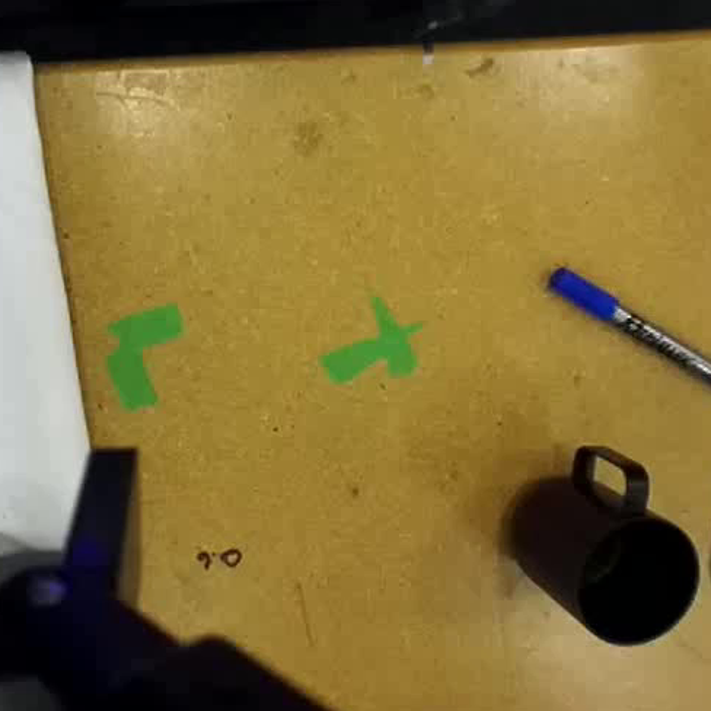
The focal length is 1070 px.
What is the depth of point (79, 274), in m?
0.659
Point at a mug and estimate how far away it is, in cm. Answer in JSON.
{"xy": [566, 533], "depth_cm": 67.1}
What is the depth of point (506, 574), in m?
0.754
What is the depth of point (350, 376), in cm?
69.9
